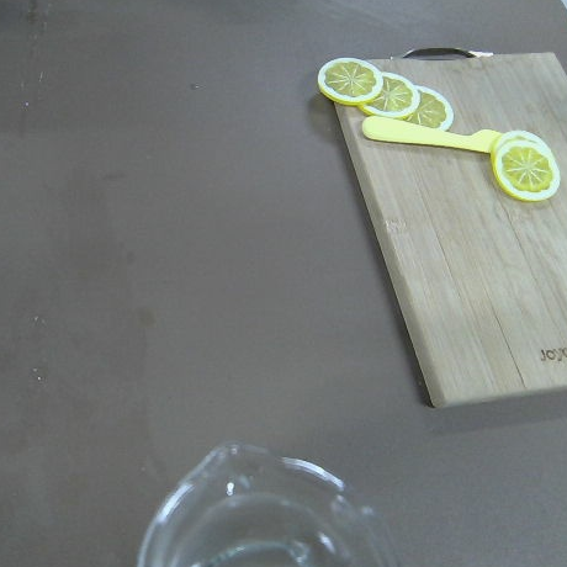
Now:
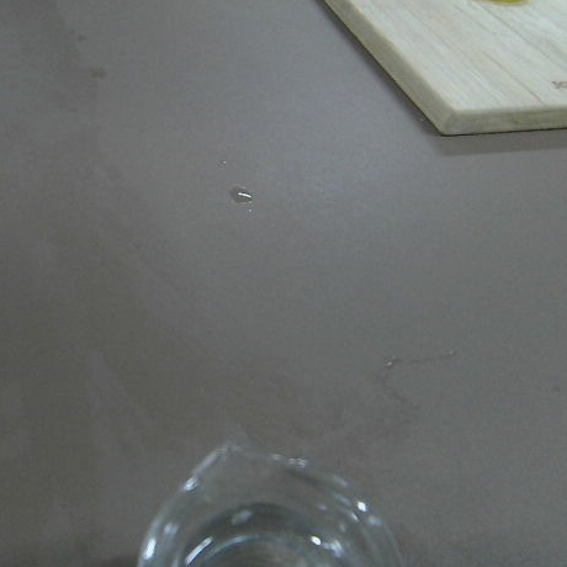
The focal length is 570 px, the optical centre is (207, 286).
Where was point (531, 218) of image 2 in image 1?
[484, 520]
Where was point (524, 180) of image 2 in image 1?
[489, 470]
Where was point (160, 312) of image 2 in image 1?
out of view
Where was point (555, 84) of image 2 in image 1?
[543, 354]
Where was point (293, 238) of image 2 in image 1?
[297, 549]
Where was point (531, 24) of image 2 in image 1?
[546, 244]
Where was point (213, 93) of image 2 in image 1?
[245, 346]
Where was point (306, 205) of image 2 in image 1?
[310, 506]
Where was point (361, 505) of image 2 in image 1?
out of view
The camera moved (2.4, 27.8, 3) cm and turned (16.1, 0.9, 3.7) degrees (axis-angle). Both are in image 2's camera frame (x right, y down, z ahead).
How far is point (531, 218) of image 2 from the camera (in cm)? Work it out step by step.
In image 1: (484, 520)
Lens distortion: small
With the camera's turn undone = (484, 520) rotated by (-16.1, -0.9, -3.7) degrees = (542, 712)
Disparity in y = 712 - 218 = 494 px
Pixels from centre = 712 - 286 = 426 px
Depth = (focal length · move down - pixels from centre · move ahead) / disparity = (570 · 27.8 - 426 · 3) / 494 = (15846 - 1278) / 494 = 14568 / 494 = 29.5 cm
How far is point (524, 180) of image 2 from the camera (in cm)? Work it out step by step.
In image 1: (489, 470)
Lens distortion: small
With the camera's turn undone = (489, 470) rotated by (-16.1, -0.9, -3.7) degrees = (535, 645)
Disparity in y = 645 - 180 = 465 px
Pixels from centre = 645 - 286 = 359 px
Depth = (focal length · move down - pixels from centre · move ahead) / disparity = (570 · 27.8 - 359 · 3) / 465 = (15846 - 1077) / 465 = 14769 / 465 = 31.8 cm
